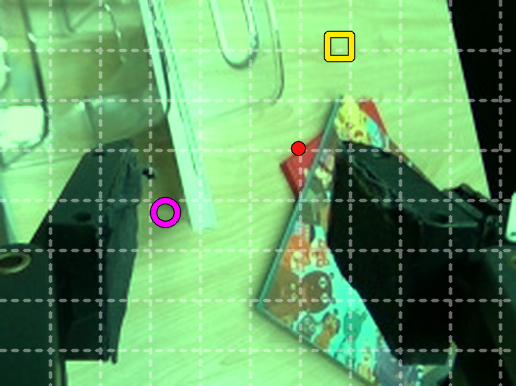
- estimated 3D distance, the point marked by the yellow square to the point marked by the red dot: 15.5 cm
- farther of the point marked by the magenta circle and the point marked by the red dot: The point marked by the red dot
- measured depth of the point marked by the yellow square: 61.3 cm
